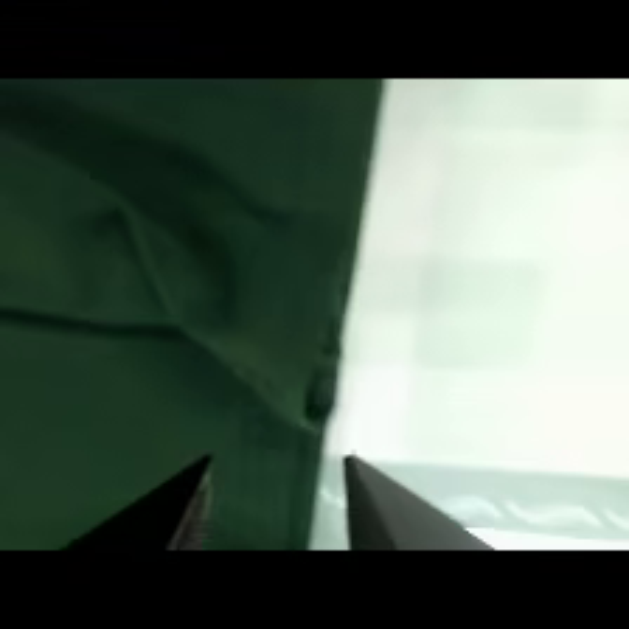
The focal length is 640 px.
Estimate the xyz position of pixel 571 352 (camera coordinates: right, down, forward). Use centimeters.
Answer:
(10.6, 0.1, 23.0)

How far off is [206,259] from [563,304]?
0.411 ft

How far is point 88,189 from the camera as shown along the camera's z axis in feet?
0.743

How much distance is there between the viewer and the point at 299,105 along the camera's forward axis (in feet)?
0.670

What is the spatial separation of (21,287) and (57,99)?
0.069 metres

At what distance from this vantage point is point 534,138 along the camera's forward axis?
20.0cm

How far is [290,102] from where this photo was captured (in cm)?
20.4

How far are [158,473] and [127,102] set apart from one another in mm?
143

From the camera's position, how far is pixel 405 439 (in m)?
0.253

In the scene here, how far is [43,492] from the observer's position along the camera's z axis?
0.907 feet

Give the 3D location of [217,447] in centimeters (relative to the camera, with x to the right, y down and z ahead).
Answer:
(-2.2, 4.0, 26.0)

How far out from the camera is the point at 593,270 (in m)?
0.216

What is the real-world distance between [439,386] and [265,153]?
0.348 feet

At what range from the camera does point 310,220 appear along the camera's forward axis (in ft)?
0.724

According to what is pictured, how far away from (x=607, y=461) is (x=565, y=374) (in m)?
0.042

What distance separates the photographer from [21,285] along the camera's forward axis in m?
0.238

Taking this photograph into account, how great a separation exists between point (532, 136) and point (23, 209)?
17.2 centimetres

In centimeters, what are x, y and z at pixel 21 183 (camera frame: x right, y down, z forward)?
(-8.8, -5.8, 22.6)
